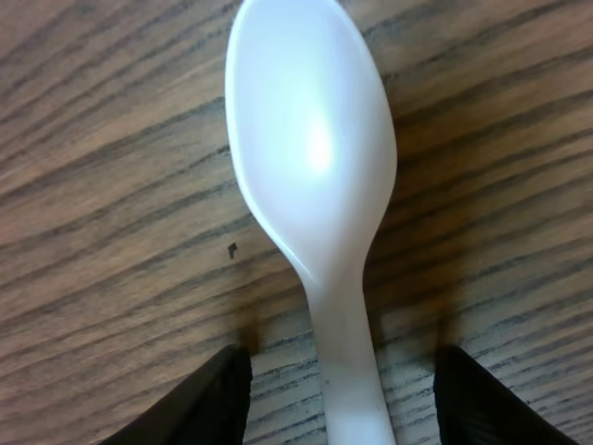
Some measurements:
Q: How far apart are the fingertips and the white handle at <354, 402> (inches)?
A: 0.3 inches
